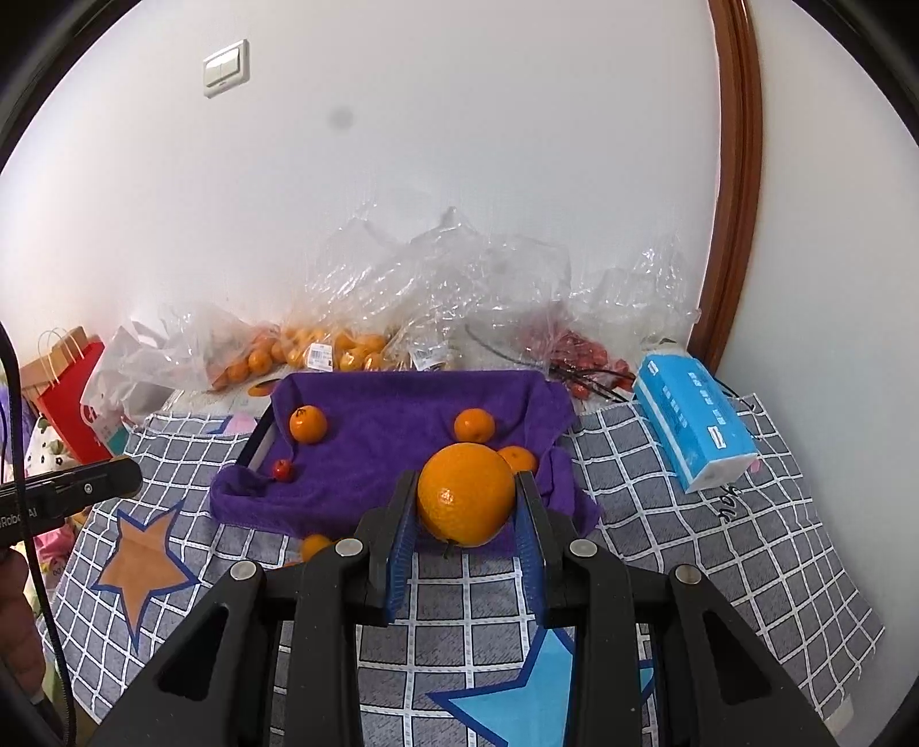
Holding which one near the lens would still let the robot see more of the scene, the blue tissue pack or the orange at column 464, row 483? the orange
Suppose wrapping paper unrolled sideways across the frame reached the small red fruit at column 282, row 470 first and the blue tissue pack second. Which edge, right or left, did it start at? left
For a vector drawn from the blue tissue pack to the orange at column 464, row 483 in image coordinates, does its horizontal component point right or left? left
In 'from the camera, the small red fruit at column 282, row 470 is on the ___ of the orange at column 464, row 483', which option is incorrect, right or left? right
